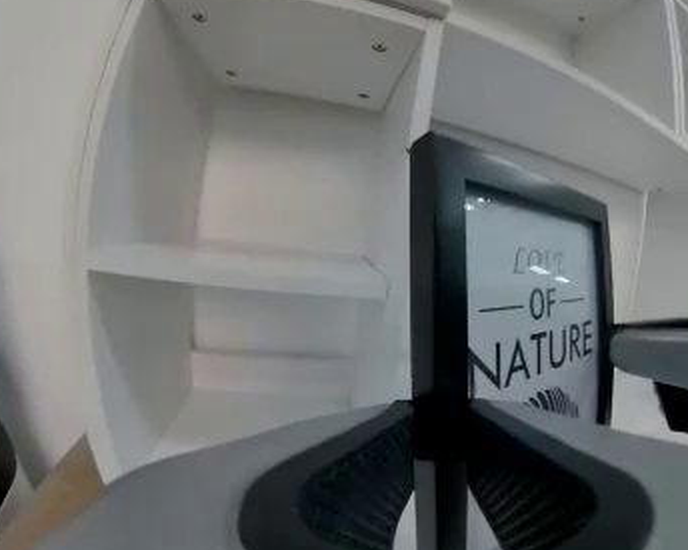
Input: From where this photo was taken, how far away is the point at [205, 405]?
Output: 462 mm
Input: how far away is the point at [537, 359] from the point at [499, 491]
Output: 61 mm
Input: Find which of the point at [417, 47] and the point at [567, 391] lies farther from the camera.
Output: the point at [417, 47]
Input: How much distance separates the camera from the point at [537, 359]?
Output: 115 mm
